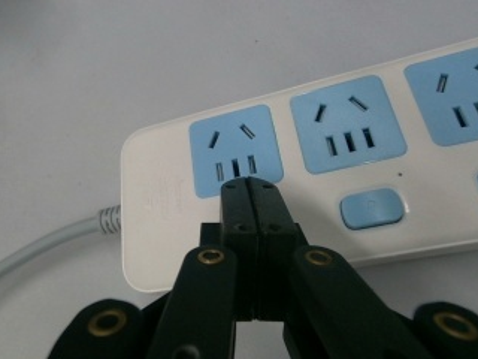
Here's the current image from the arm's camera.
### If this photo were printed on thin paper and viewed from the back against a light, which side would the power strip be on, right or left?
left

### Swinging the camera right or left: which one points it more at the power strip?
right

